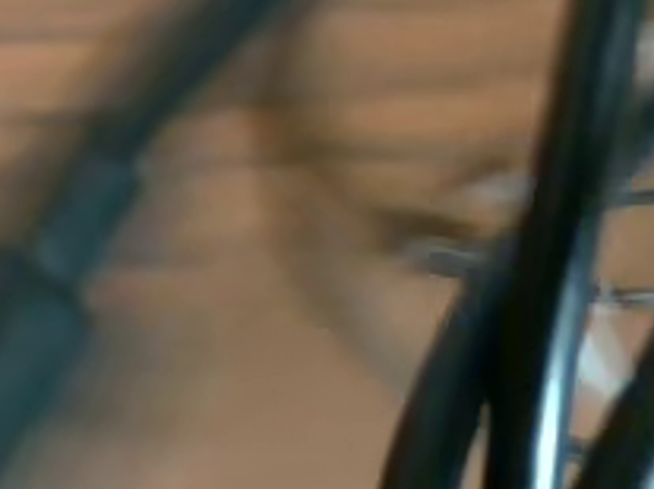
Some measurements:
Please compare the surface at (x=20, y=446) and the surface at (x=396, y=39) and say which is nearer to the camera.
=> The surface at (x=20, y=446)
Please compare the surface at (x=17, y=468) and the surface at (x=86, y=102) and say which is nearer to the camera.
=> The surface at (x=17, y=468)
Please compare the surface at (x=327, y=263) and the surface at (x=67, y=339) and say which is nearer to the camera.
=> The surface at (x=67, y=339)
